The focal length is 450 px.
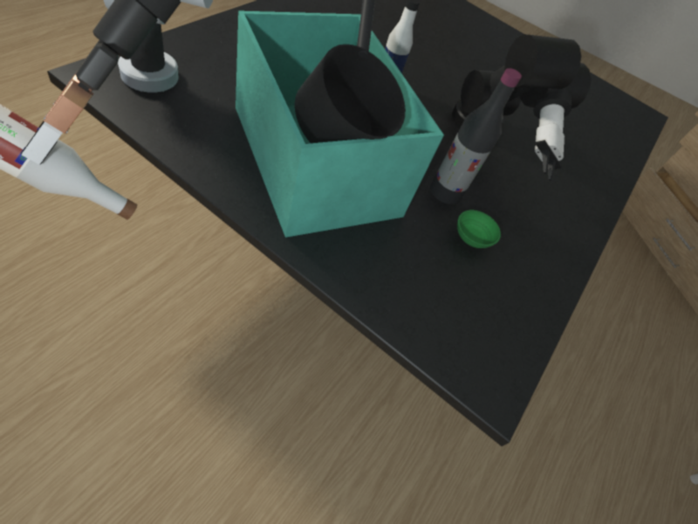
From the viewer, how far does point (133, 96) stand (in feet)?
3.224

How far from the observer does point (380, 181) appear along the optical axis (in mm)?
826

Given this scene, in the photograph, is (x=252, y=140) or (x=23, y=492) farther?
(x=23, y=492)

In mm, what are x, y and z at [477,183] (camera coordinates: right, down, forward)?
(306, -185, 1078)

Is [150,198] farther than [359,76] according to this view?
Yes

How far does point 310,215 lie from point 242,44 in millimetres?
364

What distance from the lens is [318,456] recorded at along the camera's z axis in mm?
1310

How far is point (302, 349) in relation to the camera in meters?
1.486

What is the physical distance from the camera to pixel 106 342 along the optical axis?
135.8cm

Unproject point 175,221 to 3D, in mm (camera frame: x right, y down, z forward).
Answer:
(-634, -148, 1661)

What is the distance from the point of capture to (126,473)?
1179 mm

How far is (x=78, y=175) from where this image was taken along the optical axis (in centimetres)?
65.6

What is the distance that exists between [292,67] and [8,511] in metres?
1.234

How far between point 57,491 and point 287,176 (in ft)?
3.302

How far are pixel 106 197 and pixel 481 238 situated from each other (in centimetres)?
71.1

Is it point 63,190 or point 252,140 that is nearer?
point 63,190

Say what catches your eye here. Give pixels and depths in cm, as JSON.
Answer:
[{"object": "bottle", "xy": [473, 143], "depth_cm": 88.2}, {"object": "pot", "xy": [351, 93], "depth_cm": 85.7}, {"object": "bowl", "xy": [478, 229], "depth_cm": 98.2}]

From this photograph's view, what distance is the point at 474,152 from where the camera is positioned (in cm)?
89.5
